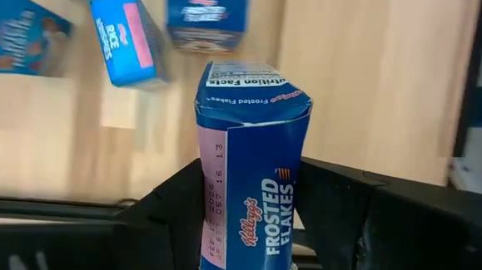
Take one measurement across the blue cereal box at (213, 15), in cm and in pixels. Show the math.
Real size ≈ 6.9 cm
Endpoints: (167, 13), (246, 18)
Size in pixels = √((246 − 167)² + (18 − 13)²) = 79 px
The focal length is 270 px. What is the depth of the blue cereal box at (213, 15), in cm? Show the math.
Depth = focal length × real size ÷ size in pixels = 270 × 6.9 ÷ 79 = 23.6 cm
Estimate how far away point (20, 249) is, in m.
0.035
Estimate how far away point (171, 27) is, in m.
0.238
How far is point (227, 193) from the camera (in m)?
0.094
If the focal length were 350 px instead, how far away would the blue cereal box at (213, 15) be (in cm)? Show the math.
Depth = focal length × real size ÷ size in pixels = 350 × 6.9 ÷ 79 = 30.6 cm
